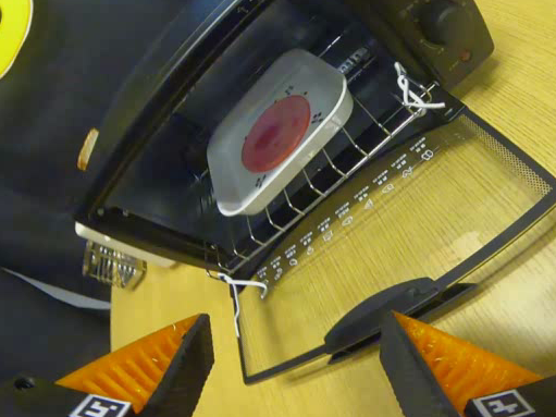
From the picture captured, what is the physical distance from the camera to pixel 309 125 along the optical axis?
0.26 m

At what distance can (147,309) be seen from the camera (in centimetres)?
51.4

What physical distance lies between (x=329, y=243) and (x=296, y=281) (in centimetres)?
4.8

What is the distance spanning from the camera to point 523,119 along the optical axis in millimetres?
209

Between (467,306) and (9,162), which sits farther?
(9,162)

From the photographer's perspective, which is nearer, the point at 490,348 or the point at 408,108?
the point at 490,348

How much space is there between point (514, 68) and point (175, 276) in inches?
19.17

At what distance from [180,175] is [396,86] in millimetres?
242

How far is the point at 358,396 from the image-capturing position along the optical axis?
21.8 cm

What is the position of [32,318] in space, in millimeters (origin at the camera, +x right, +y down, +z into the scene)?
(-576, 305, 651)

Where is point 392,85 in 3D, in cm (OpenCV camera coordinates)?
(8.3, -10.2, 23.7)

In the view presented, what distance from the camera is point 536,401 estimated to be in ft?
0.19

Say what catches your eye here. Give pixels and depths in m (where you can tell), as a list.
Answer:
- door handle [384,310]
- food [278,131]: 0.292 m
- toaster oven [292,82]

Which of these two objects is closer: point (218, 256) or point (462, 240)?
point (462, 240)

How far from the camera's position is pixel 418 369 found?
0.317 ft

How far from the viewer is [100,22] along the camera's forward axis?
20.35 inches

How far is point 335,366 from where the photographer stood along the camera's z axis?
0.798ft

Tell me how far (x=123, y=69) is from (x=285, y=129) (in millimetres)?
489
